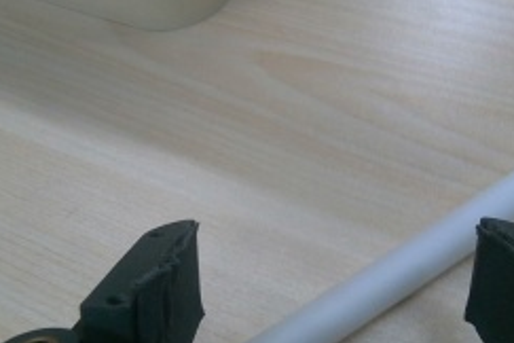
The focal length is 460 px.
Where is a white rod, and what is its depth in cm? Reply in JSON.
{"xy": [396, 280], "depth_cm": 12.3}
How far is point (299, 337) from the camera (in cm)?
11.7
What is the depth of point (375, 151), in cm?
14.8
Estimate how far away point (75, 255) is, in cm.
13.7
